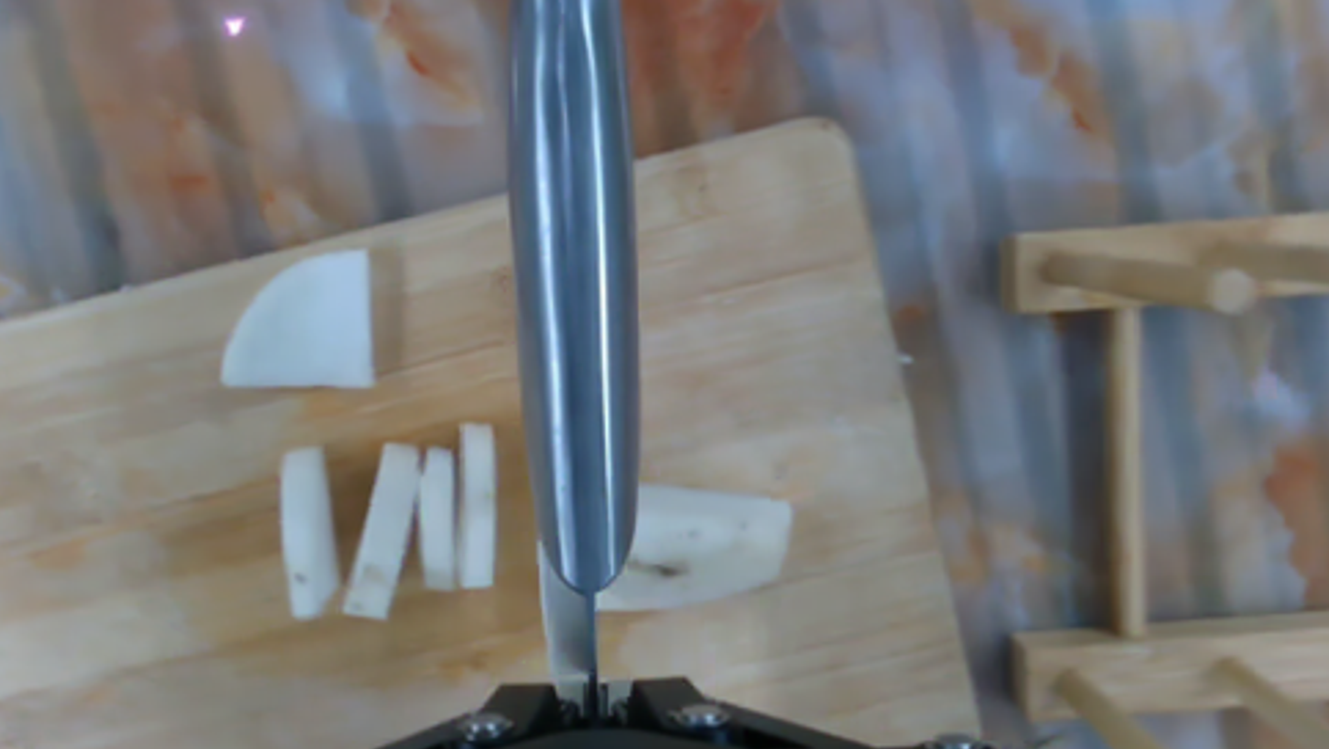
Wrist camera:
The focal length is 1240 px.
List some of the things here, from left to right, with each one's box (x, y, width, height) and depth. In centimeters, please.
white vegetable slice: [220, 251, 154, 137]; 32.2 cm
white vegetable slice: [281, 449, 60, 171]; 30.4 cm
white vegetable slice: [344, 443, 77, 177]; 30.3 cm
white vegetable slice: [418, 449, 39, 143]; 30.4 cm
white vegetable slice: [460, 424, 38, 165]; 32.5 cm
white vegetable slice: [597, 485, 195, 126]; 30.6 cm

